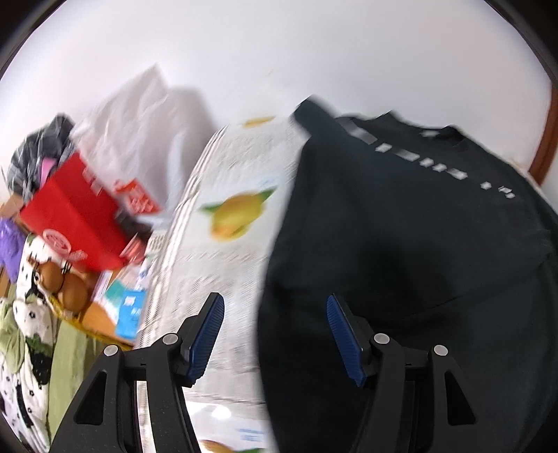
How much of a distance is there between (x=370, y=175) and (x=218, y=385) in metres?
0.229

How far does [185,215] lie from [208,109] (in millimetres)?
260

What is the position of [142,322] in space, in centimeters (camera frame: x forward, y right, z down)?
(16.5, -12.7, 7.7)

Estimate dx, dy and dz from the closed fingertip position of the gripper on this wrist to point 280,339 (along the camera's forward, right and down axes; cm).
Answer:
(1.2, 0.4, 3.6)

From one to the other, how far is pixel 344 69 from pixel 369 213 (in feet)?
0.999

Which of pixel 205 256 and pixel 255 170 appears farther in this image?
pixel 255 170

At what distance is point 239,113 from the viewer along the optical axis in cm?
36.2

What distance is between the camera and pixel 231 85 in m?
0.313

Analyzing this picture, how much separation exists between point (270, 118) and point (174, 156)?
192 millimetres

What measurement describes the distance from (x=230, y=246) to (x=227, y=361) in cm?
10.4

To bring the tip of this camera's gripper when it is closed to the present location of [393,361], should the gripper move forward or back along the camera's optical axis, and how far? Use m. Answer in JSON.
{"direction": "back", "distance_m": 0.071}

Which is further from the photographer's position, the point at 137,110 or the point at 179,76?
the point at 179,76

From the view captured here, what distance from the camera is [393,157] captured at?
9.11 inches

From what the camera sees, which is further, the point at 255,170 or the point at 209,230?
the point at 255,170

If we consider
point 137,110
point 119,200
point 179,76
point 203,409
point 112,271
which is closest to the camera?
point 203,409

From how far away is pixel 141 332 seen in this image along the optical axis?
0.159m

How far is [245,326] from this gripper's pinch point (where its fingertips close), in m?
0.049

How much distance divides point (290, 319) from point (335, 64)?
400mm

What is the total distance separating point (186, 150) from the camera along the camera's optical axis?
348mm

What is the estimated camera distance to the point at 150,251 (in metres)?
0.398

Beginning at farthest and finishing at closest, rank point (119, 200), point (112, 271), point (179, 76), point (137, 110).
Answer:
point (112, 271) → point (119, 200) → point (179, 76) → point (137, 110)

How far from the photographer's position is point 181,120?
0.317m

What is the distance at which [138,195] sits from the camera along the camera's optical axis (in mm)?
336

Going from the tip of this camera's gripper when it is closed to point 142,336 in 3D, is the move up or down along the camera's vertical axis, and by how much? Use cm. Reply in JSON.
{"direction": "down", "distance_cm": 5.3}

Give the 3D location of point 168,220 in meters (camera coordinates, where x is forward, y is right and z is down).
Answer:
(0.398, -0.220, -0.043)

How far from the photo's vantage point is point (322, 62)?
0.890 ft

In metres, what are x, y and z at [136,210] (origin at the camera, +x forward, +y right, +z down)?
(0.374, -0.291, -0.063)
